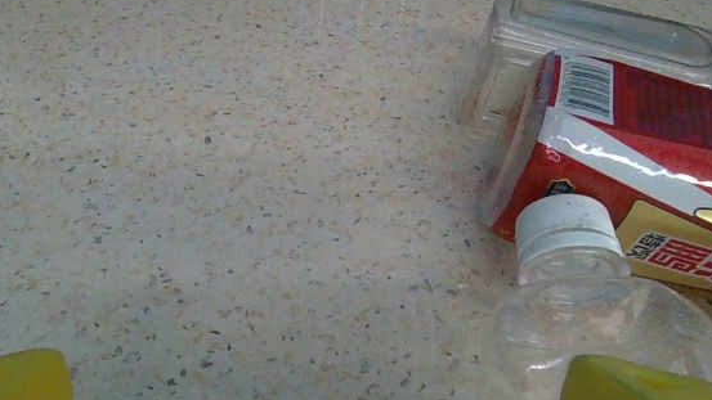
Operator: What is the fingertip distance to the white ribbed cap (cm)?
Robot: 10.7 centimeters
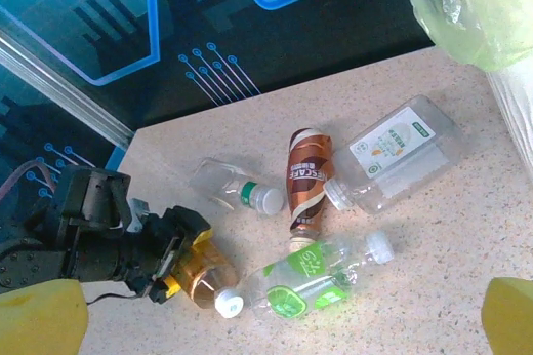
Operator: What is the fingertip distance to the brown-labelled bottle seen at [311, 148] (cm)?
Robot: 43.2 centimeters
